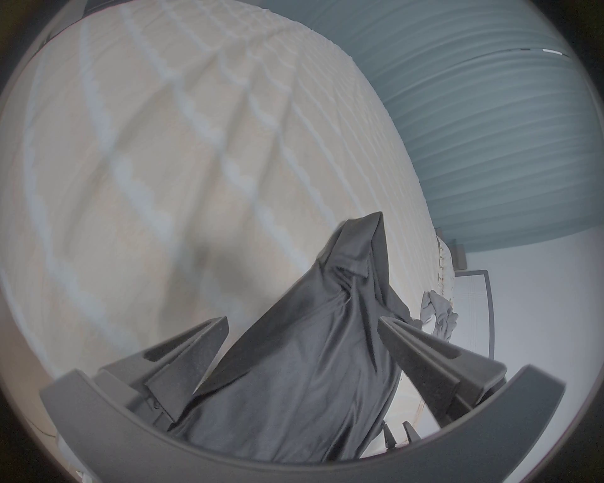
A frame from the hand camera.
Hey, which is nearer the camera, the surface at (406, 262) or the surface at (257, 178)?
Measured from the camera, the closer of the surface at (406, 262) and the surface at (257, 178) is the surface at (257, 178).
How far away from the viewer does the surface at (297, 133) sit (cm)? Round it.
The depth of the surface at (297, 133) is 18 centimetres.
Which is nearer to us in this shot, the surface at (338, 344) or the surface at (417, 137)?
The surface at (338, 344) and the surface at (417, 137) differ in depth, and the closer of them is the surface at (338, 344).
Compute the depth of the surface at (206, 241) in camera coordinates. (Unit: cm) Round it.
Measured from the camera, the surface at (206, 241) is 11 centimetres away.
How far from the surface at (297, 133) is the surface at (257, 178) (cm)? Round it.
distance from the surface at (257, 178) to the surface at (297, 133) is roughly 10 centimetres
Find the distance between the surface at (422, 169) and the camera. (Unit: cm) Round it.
Looking through the camera, the surface at (422, 169) is about 113 centimetres away.
